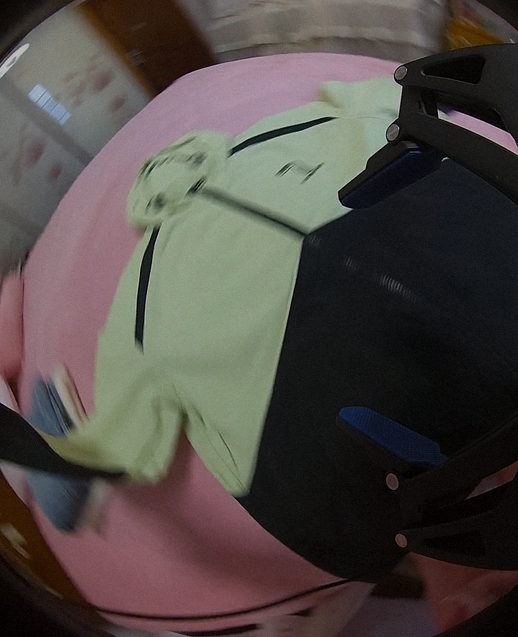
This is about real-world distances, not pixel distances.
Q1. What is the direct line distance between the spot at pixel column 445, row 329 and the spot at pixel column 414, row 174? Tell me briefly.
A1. Looks like 0.192 m.

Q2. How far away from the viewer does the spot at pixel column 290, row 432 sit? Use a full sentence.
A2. The camera is 0.239 m from the spot at pixel column 290, row 432.

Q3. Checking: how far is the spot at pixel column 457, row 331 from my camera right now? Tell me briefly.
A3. 0.197 m from the camera.

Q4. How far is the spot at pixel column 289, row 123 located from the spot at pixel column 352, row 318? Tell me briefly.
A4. I'd say 0.418 m.

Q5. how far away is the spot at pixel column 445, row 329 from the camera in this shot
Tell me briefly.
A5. Roughly 0.204 m from the viewpoint.

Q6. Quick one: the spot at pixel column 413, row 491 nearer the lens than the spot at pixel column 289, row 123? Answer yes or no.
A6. yes

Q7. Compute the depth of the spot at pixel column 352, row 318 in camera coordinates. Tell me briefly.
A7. Maybe 0.249 m.

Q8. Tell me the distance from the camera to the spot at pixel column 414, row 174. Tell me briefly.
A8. Depth: 0.073 m.

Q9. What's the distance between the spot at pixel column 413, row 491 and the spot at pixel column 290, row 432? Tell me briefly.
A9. ~0.201 m

